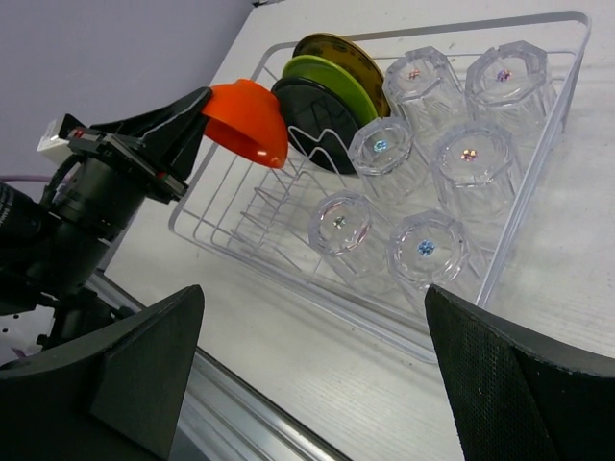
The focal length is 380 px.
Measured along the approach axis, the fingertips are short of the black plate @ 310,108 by 314 mm.
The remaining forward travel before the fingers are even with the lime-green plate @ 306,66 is 337 mm.
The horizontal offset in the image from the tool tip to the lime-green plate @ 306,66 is 10 mm to the left.
